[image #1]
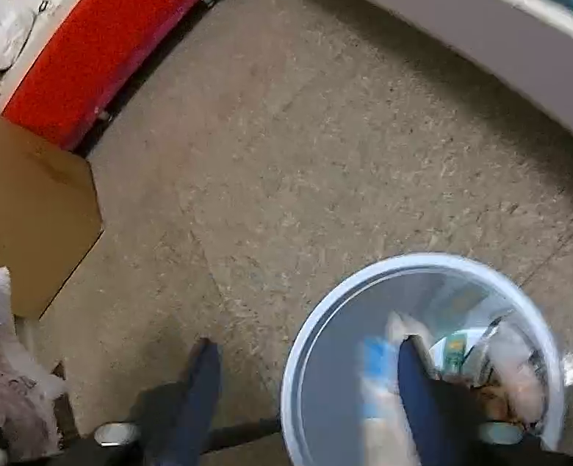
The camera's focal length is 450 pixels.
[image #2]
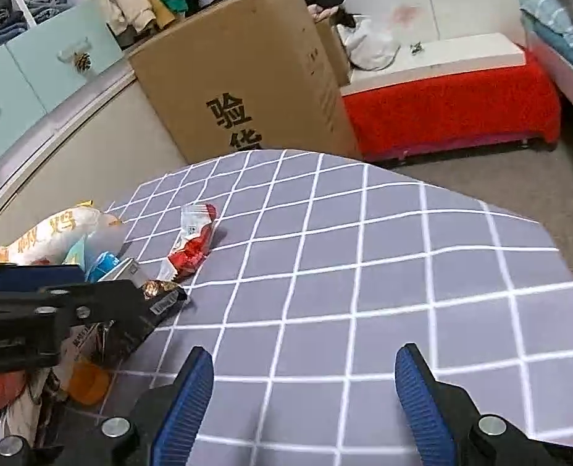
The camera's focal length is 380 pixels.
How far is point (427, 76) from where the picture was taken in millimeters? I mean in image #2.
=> The depth is 1168 millimetres.
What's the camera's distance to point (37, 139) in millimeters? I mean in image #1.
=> Close to 1211 millimetres.
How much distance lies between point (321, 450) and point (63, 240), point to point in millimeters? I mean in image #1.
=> About 1002 millimetres.
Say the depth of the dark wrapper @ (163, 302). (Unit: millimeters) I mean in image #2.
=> About 226 millimetres.
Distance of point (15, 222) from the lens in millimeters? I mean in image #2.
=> The depth is 660 millimetres.
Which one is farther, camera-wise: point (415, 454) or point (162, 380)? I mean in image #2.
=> Point (162, 380) is farther.
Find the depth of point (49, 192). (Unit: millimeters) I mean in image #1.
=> About 1096 millimetres.
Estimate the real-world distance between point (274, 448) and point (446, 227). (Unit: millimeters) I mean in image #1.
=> ~437 millimetres
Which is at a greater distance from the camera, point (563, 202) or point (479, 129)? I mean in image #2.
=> The farther one is point (479, 129).
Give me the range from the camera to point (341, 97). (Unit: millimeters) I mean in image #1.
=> I'd estimate 843 millimetres.
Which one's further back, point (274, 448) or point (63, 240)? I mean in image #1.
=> It's point (63, 240).
